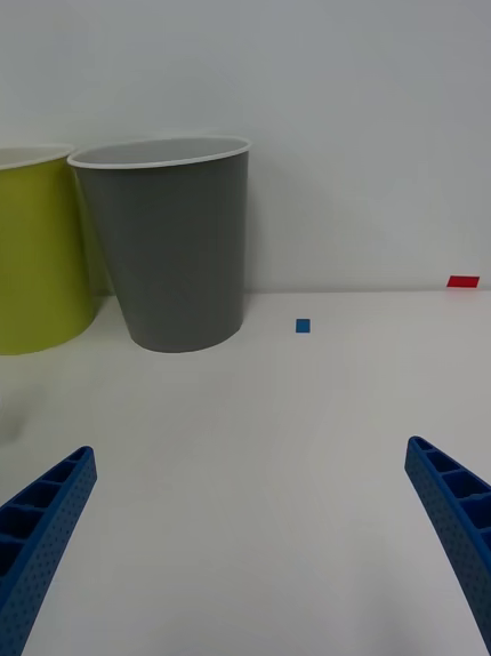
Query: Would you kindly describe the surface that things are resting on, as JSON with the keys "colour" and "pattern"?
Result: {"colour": "white", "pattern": "plain"}
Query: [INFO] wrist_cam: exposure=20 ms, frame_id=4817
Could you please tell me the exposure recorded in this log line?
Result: 20 ms
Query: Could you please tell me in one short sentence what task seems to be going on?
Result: The gripper is open over a nearly clear area, perhaps about to pick something up or having just let go.
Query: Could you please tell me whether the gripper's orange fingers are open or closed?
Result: They're open, but blue, not orange.
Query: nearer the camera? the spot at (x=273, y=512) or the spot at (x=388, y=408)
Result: the spot at (x=273, y=512)
